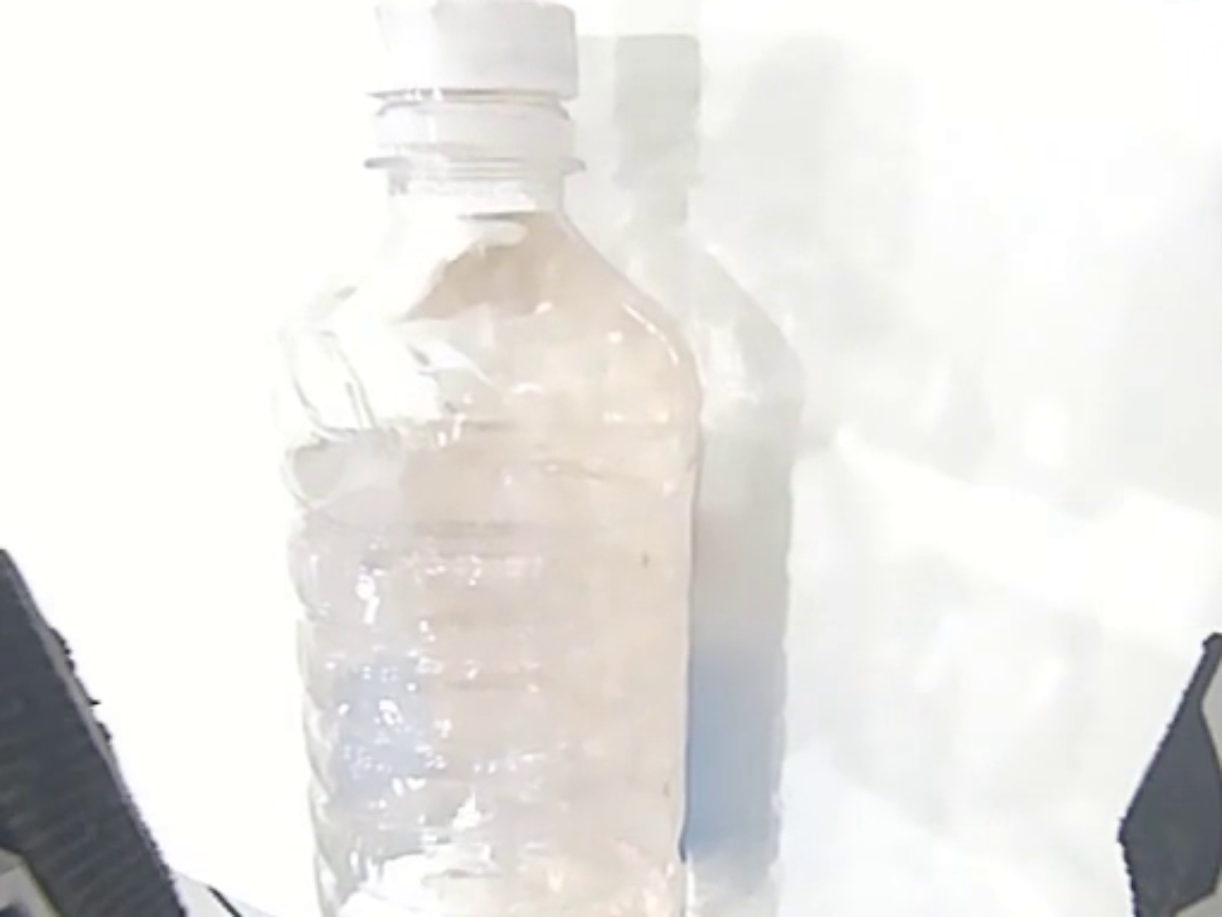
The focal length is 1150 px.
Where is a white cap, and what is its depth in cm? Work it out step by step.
Position in the image: (437, 48)
Edges: (382, 44), (575, 51)
Size in the image = sqrt((575 - 382)**2 + (51 - 44)**2) = 193 px
Actual size ~ 2.6 cm
Distance = focal length * actual size / size in the image = 1150 * 2.6 / 193 = 15.5 cm
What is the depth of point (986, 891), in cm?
19.6
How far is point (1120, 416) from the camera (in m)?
0.16
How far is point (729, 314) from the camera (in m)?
0.18
